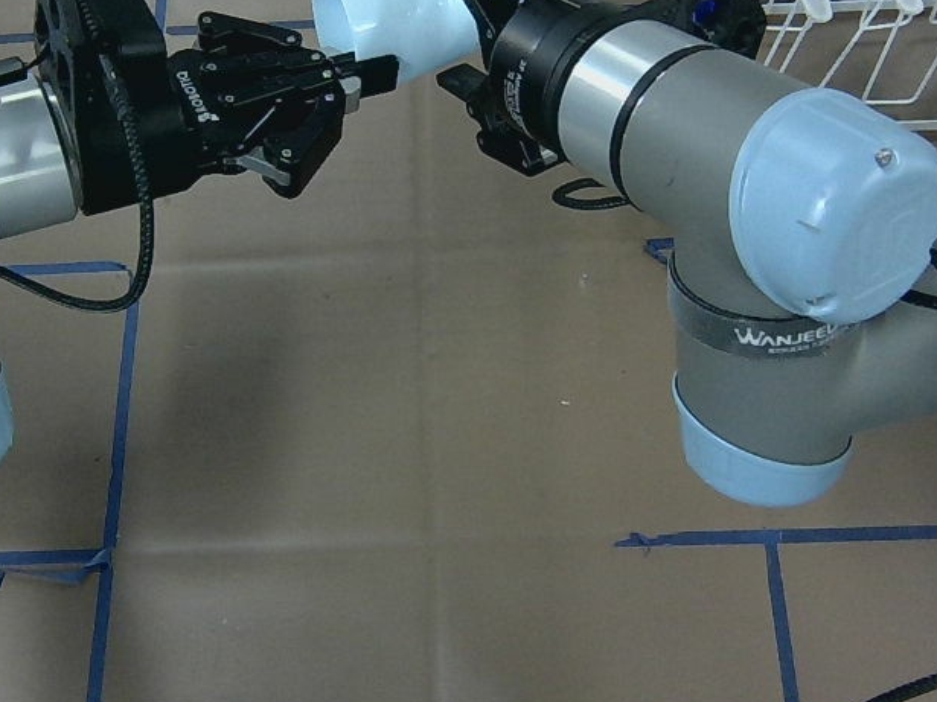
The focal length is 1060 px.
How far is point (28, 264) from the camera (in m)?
0.90
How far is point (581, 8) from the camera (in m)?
0.49
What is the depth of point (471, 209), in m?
0.90
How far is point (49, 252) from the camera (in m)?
0.91
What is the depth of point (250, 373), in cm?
84.9
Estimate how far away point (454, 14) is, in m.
0.60
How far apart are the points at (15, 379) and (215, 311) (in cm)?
17.0
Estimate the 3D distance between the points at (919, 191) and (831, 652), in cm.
48.9
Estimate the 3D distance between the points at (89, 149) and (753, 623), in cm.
55.9
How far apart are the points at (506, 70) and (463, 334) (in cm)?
38.3
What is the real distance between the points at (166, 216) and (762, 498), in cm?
58.9
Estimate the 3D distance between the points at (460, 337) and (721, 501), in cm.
23.3
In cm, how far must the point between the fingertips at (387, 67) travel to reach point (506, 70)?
11.1
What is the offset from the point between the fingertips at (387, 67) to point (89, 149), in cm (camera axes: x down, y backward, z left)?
5.7, 9.5, 13.9
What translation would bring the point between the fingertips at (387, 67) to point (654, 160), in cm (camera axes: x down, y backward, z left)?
7.0, 17.4, -10.8
